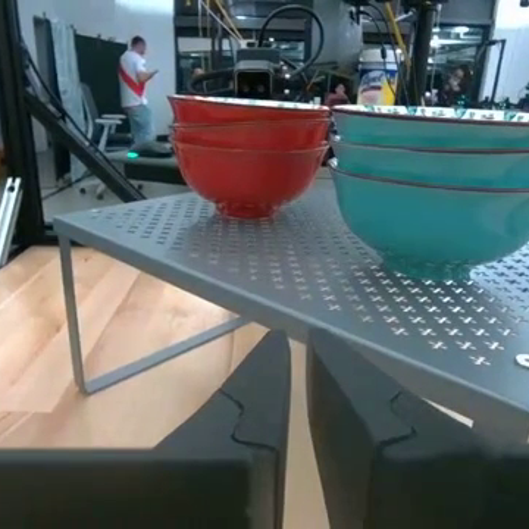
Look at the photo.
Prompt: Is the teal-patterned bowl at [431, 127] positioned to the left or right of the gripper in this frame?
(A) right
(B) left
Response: A

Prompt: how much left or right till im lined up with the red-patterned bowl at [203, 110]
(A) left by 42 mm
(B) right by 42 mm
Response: A

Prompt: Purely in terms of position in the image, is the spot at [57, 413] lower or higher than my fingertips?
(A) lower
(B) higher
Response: A

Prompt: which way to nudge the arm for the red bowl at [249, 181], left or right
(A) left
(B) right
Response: A

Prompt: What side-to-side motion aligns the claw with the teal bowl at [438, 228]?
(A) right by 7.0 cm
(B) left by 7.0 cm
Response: A

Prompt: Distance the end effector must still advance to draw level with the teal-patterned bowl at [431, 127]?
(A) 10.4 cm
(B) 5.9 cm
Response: A

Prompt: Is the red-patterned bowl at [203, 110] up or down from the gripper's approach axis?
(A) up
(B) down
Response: A

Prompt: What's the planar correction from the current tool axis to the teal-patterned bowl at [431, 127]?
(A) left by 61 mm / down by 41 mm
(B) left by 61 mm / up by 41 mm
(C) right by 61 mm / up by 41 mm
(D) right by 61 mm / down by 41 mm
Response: C

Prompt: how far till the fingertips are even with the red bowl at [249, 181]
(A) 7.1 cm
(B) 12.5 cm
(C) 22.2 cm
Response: C

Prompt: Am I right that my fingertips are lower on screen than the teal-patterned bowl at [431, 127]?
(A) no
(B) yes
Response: B

